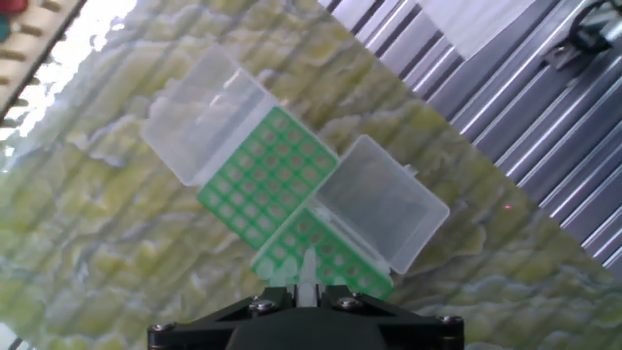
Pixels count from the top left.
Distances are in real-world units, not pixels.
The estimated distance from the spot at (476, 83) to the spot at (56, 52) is 20.7 inches.
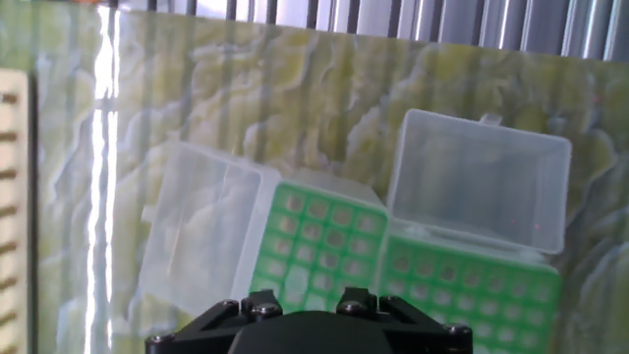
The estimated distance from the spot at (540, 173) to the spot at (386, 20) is 8.2 inches.
